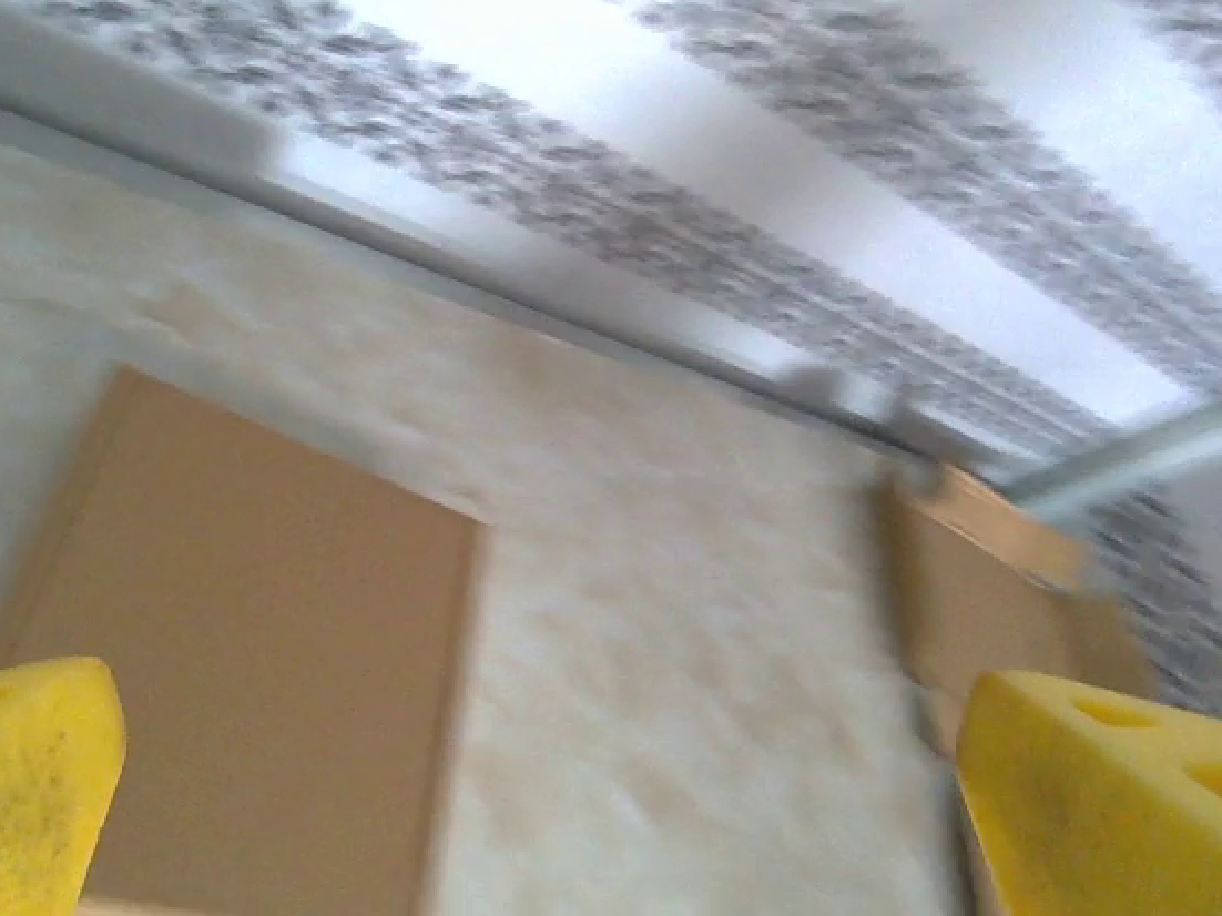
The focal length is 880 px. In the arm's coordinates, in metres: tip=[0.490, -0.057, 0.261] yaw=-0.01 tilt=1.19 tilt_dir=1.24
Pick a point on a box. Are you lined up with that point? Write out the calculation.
Box: at (240, 653)
Where the gripper would land if lowered straight down: (16, 896)
Gap right in the picture ≈ 0.032 m
Gap up in the picture ≈ 0.065 m
Picture right, in the arm's axes = (cos(yaw), sin(yaw)) = (cos(-0.01), sin(-0.01)) = (1.000, -0.010)
Picture up, in the arm's axes = (-sin(yaw), cos(yaw)) = (0.010, 1.000)
Move = gap right × picture right + gap up × picture up = 0.032 × (1.000, -0.010) + 0.065 × (0.010, 1.000) = (0.033, 0.065) m
New position = tip + move = (0.490, -0.057) + (0.033, 0.065) = (0.523, 0.008) m
Distance to move = √(0.033² + 0.065²) = 0.073 m
Lined up (within 0.02 m)? 0.073 ≥ 0.02, so no
